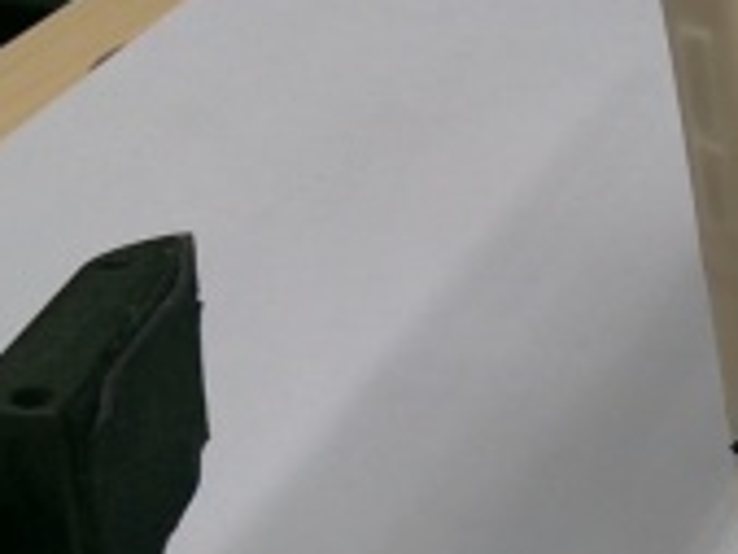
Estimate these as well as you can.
Query: Pixel (x=211, y=189) is how far from the camera?
A. 0.384 m
B. 0.669 m
C. 0.221 m
D. 0.127 m
Result: A
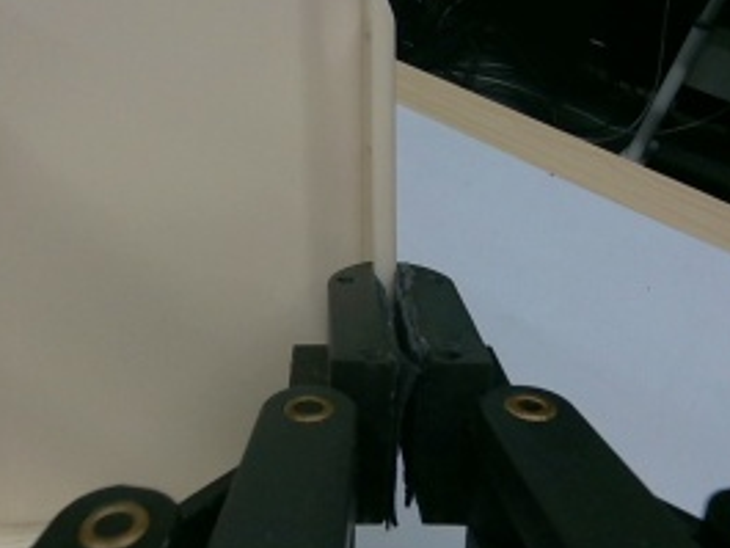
Query: Pixel (x=596, y=293) is how far from the camera?
A. 0.648 m
B. 0.941 m
C. 0.308 m
D. 0.447 m
Result: C
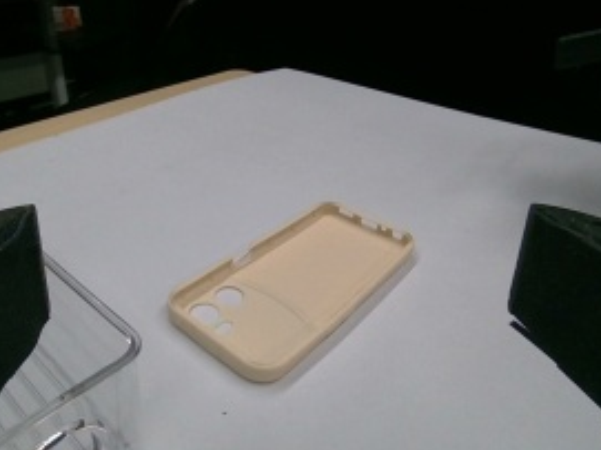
Query: Pixel (x=380, y=307) is how far from the camera?
A. 0.298 m
B. 0.141 m
C. 0.433 m
D. 0.205 m
Result: A
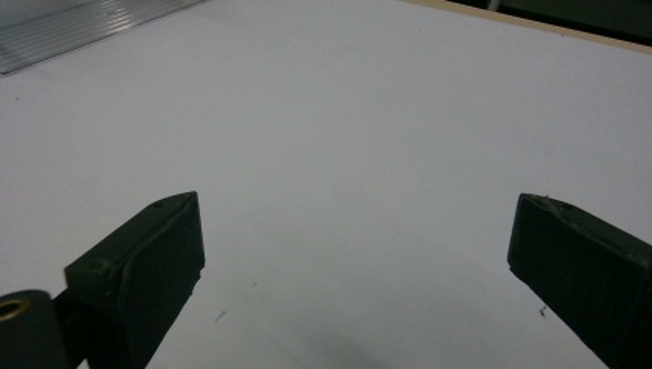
Query: Pixel (x=457, y=300) is how far from the camera?
A. 0.150 m
B. 0.265 m
Result: A
